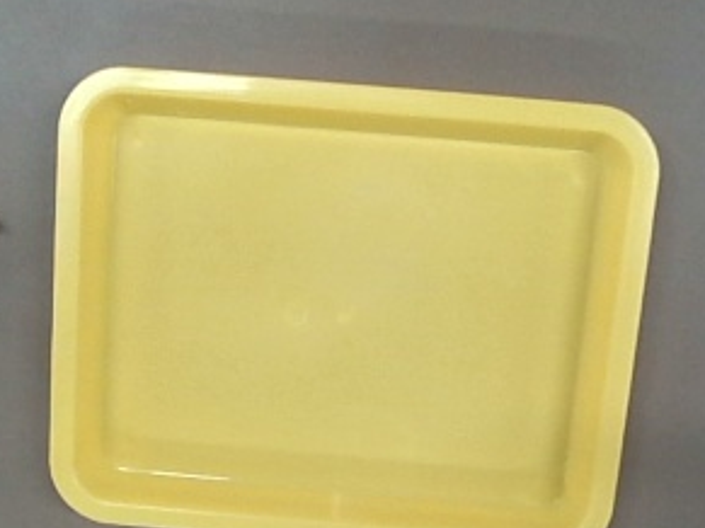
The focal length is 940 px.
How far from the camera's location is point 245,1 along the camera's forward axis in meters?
0.549

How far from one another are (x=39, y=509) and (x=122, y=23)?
302 mm

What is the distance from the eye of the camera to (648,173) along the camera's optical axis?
52.4 centimetres

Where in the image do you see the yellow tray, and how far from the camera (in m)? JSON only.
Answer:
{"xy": [69, 291], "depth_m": 0.535}

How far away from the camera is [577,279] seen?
0.559 m

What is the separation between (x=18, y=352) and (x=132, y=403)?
0.077m

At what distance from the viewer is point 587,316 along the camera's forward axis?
55.7 cm

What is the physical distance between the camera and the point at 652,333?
21.98 inches

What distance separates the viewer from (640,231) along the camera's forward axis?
20.78 inches

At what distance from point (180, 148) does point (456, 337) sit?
0.198 meters

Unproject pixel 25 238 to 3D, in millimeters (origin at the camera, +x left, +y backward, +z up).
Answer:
(197, -564, 15)

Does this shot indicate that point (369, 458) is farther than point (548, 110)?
Yes

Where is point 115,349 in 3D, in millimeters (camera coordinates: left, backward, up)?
(145, -568, -53)

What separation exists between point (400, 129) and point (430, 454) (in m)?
0.195

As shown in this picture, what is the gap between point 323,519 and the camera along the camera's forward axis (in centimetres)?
55.1

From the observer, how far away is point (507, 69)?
54.8 cm
